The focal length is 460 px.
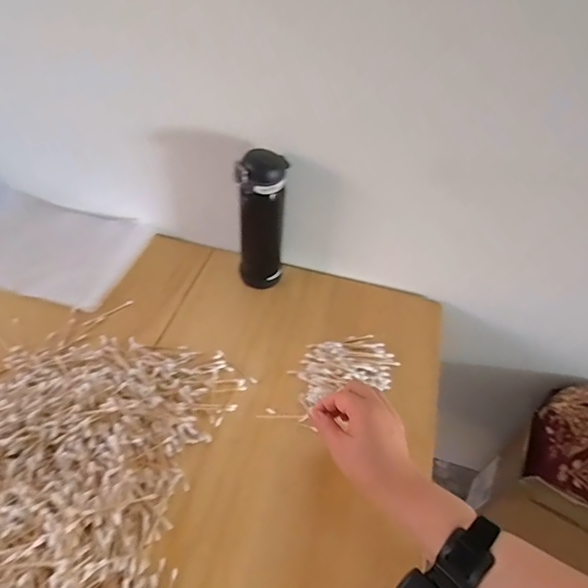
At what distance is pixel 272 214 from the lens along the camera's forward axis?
625 millimetres

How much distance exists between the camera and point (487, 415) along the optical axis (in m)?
1.003

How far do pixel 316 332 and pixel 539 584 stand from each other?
0.381m

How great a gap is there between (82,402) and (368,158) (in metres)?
0.487

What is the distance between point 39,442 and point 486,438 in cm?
88.5

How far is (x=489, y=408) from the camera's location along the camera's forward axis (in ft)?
3.271

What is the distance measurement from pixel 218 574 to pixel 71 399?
256 millimetres

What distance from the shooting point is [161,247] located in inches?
30.11

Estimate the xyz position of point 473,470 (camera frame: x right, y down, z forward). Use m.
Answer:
(0.402, 0.394, 1.022)

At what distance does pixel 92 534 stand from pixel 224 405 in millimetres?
192

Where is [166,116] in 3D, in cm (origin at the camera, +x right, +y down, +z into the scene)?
(-18.0, -25.1, 64.7)

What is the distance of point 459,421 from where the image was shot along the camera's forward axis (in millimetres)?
1028

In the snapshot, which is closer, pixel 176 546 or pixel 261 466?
pixel 176 546

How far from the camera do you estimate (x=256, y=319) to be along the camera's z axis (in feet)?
2.214

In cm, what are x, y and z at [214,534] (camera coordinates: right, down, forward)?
(-8.4, 25.3, 48.0)

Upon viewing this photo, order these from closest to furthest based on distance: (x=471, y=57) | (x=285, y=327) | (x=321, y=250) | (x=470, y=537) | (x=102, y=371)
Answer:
(x=470, y=537), (x=471, y=57), (x=102, y=371), (x=285, y=327), (x=321, y=250)

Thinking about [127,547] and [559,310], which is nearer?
[127,547]

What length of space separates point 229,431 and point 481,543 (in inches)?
11.56

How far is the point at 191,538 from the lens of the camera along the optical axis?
47.3cm

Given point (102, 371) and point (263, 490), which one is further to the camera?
point (102, 371)

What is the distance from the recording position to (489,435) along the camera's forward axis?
3.307 ft

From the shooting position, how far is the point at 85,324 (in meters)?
0.641

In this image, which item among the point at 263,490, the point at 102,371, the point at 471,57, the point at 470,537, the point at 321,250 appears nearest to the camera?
the point at 470,537
